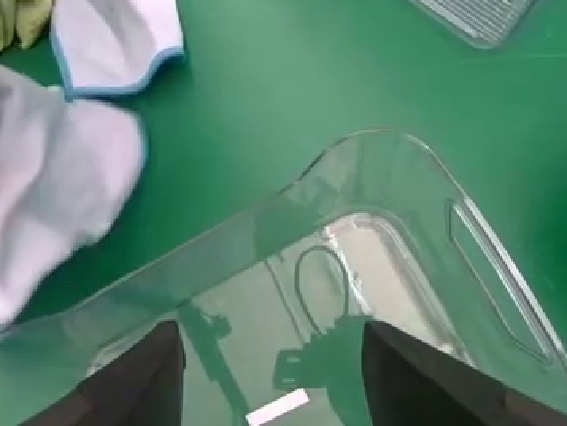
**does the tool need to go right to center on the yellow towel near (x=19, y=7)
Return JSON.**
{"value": false}

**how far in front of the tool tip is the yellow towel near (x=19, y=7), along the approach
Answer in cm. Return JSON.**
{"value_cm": 33.7}

